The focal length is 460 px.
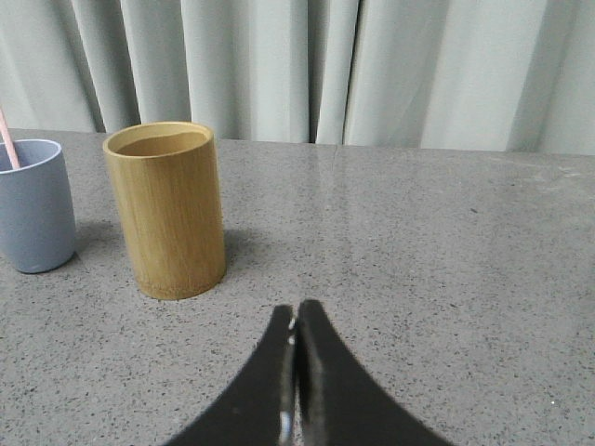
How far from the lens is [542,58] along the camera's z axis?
2.009 ft

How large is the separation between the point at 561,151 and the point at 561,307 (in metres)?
0.40

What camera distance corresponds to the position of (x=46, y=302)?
0.38 m

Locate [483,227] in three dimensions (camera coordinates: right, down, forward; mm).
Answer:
(198, 16, 482)

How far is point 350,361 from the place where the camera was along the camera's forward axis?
83 mm

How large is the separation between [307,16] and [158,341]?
484 millimetres

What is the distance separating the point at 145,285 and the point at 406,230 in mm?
262

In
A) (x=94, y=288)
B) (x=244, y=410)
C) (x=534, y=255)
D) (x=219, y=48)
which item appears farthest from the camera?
(x=219, y=48)

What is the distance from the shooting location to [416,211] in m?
0.51

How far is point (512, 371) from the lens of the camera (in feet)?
1.03

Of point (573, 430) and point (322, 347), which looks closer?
point (322, 347)

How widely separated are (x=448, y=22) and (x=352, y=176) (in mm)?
249

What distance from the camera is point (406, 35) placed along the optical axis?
624 millimetres

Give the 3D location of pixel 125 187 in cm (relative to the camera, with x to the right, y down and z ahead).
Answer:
(-12.3, -1.8, 33.5)

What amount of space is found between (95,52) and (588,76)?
705mm

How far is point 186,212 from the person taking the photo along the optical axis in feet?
1.13

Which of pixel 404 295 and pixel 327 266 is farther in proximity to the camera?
pixel 327 266

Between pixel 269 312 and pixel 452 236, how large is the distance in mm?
213

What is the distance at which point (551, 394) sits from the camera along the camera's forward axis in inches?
11.71

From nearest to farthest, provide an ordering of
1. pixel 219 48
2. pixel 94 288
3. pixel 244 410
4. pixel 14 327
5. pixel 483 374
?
pixel 244 410 < pixel 483 374 < pixel 14 327 < pixel 94 288 < pixel 219 48

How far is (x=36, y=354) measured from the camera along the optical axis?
33.3 cm

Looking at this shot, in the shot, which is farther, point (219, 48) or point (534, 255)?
point (219, 48)

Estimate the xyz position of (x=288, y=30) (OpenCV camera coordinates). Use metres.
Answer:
(-0.008, -0.249, 0.630)
